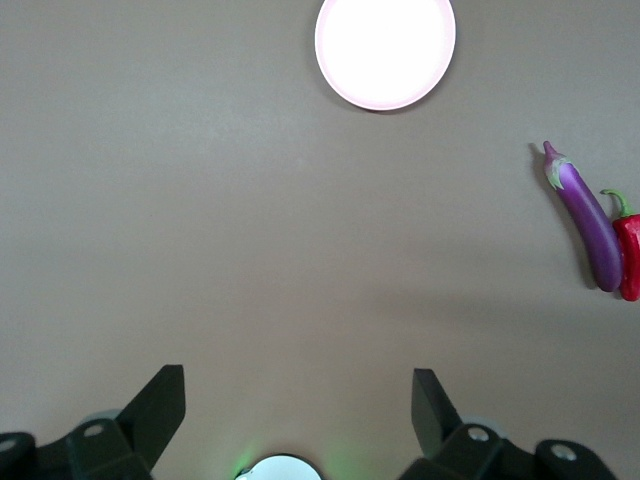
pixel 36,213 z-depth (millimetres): 659
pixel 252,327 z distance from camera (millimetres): 665
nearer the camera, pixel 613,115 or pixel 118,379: pixel 613,115
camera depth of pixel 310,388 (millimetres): 676
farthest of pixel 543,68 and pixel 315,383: pixel 315,383
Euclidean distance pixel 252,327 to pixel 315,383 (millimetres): 147
